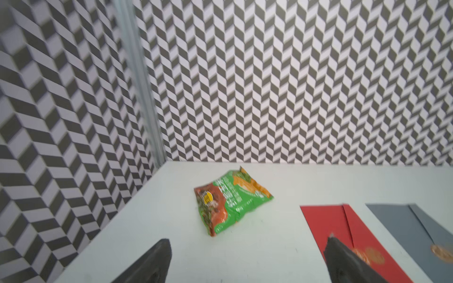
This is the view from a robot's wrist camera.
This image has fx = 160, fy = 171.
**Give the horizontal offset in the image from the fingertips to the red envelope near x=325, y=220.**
right 172 millimetres

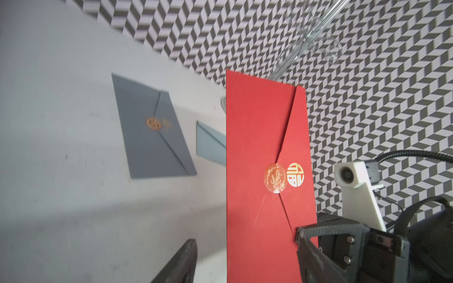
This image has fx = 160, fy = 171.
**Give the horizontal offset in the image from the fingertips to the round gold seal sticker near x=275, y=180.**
right 39 millimetres

